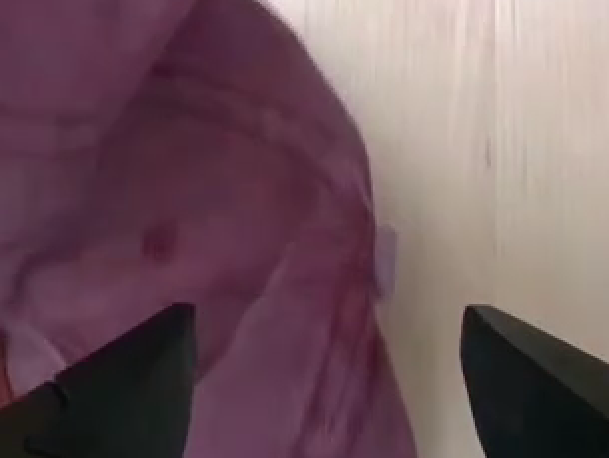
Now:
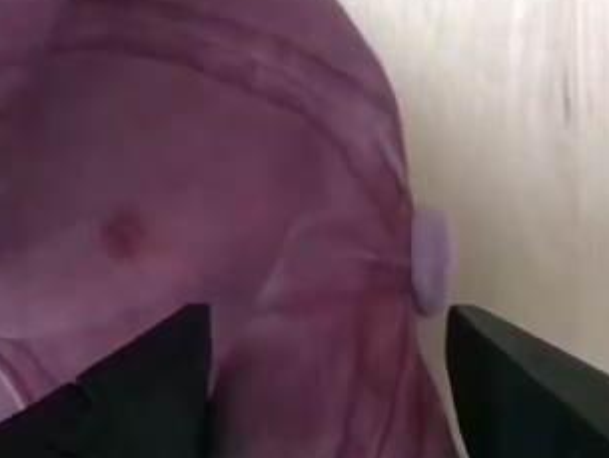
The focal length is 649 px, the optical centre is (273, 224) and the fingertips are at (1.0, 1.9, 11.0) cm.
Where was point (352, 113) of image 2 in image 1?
[336, 159]
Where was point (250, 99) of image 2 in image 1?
[262, 146]
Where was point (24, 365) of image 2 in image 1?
[71, 340]
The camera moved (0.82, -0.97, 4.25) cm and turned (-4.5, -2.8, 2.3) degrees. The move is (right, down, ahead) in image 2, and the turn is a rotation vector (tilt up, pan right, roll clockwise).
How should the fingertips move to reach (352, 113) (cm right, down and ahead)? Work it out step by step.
Same point in image 1: (336, 159)
Lens distortion: small
Without the rotation = (336, 159) rotated by (4.5, 2.8, -2.3) degrees = (365, 103)
Disparity in x = 365 − 352 = 13 px
Pixels from centre = 365 − 273 = 92 px
Depth = (focal length × move right − pixels from centre × move ahead) ÷ disparity = (649 × 0.82 − 92 × 4.25) ÷ 13 = (532.18 − 391) ÷ 13 = 141.18 ÷ 13 = 10.9 cm
Right of the camera = (x − centre x) × depth ÷ focal length = (352 − 273) × 10.9 ÷ 649 = 1.3 cm
Down from the camera = (y − centre y) × depth ÷ focal length = (113 − 224) × 10.9 ÷ 649 = -1.9 cm
Offset = (right, down, depth) − fingertips = (1.3, -1.9, 10.9) − (1.0, 1.9, 11.0) = (0.3, -3.8, -0.1) cm
Between the fingers? no
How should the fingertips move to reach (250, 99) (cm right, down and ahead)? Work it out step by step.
Same point in image 1: (262, 146)
Lens distortion: small
Without the rotation = (262, 146) rotated by (4.5, 2.8, -2.3) degrees = (290, 94)
Disparity in x = 290 − 250 = 40 px
Pixels from centre = 290 − 273 = 17 px
Depth = (focal length × move right − pixels from centre × move ahead) ÷ disparity = (649 × 0.82 − 17 × 4.25) ÷ 40 = (532.18 − 72.25) ÷ 40 = 459.93 ÷ 40 = 11.5 cm
Right of the camera = (x − centre x) × depth ÷ focal length = (250 − 273) × 11.5 ÷ 649 = -0.4 cm
Down from the camera = (y − centre y) × depth ÷ focal length = (99 − 224) × 11.5 ÷ 649 = -2.2 cm
Offset = (right, down, depth) − fingertips = (-0.4, -2.2, 11.5) − (1.0, 1.9, 11.0) = (-1.4, -4.1, 0.5) cm
Between the fingers? no
